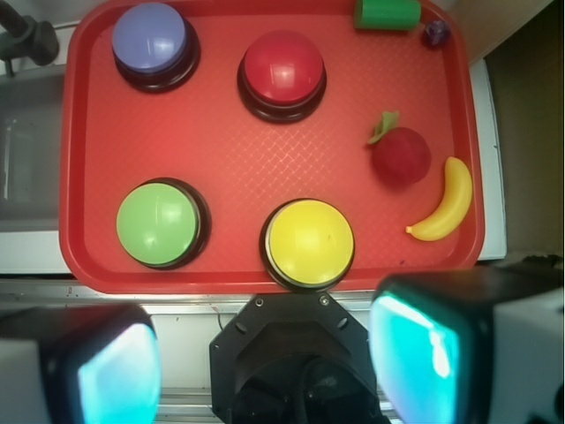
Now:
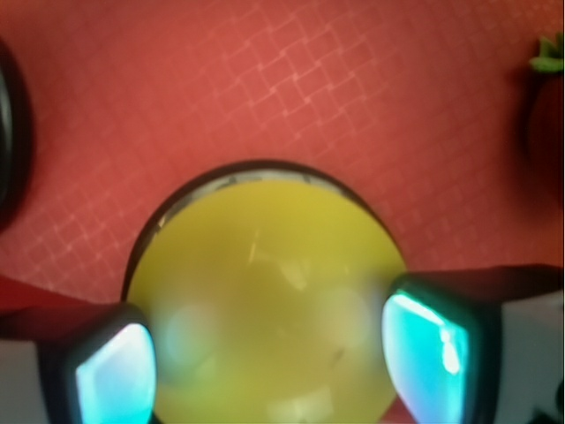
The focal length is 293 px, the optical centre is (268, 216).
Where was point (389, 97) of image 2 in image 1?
[325, 169]
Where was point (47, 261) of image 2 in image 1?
[222, 259]
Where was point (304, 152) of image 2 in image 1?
[303, 194]
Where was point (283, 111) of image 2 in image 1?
[293, 184]
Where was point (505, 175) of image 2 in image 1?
[376, 180]
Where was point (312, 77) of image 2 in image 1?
[299, 170]
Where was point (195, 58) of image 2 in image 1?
[260, 175]
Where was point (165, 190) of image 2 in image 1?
[261, 220]
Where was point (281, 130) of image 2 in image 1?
[294, 190]
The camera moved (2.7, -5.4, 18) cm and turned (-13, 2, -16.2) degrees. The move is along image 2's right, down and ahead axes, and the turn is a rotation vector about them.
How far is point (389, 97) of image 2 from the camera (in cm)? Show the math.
In image 1: (325, 169)
Lens distortion: small
Without the rotation = (325, 169) rotated by (13, -2, 16.2) degrees = (339, 116)
Disparity in x = 339 − 389 = -50 px
Pixels from centre = 339 − 268 = 71 px
Depth = (focal length × move right − pixels from centre × move ahead) / disparity = (293 × 2.7 − 71 × 18) / (-50) = (791.1 − 1278) / (-50) = -486.9 / (-50) = 9.7 cm
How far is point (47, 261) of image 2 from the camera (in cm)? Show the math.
In image 1: (222, 259)
Lens distortion: too large to triangulate
Depth ≈ 10.4 cm
